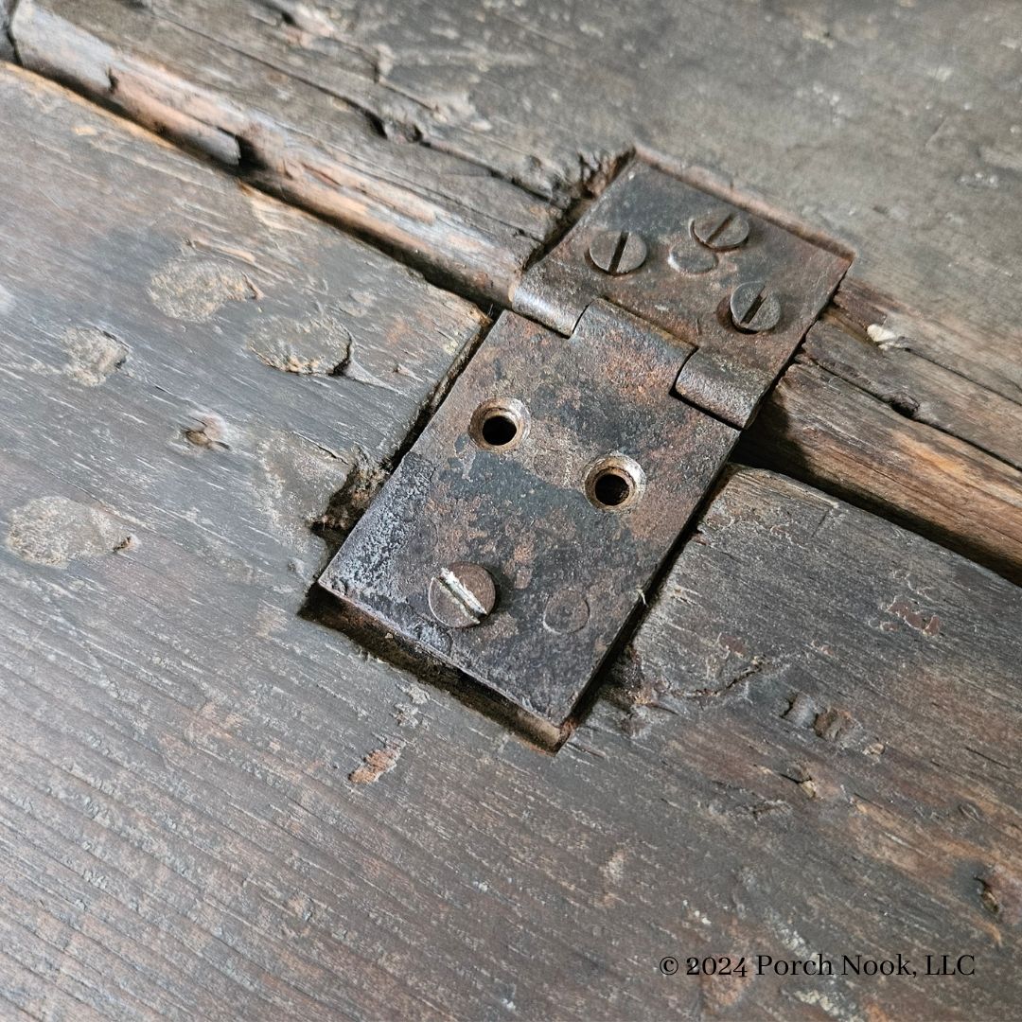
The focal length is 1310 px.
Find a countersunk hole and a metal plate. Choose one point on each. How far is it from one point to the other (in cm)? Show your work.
Countersunk hole: pixel (499, 424), depth: about 17.4 cm
Metal plate: pixel (537, 507), depth: about 16.6 cm
Gap across the image: about 1.2 cm
Depth gap = 17.4 - 16.6 = 0.8 cm
Distance = sqrt(gap across the image^2 + depth gap^2) = sqrt(1.2^2 + 0.8^2) = 1.4 cm
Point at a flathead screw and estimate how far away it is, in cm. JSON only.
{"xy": [462, 595], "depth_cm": 16.2}
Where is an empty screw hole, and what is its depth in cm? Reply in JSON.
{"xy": [614, 483], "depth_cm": 17.1}
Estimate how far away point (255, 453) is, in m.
0.17
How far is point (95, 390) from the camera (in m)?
0.17
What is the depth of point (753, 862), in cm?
15.3
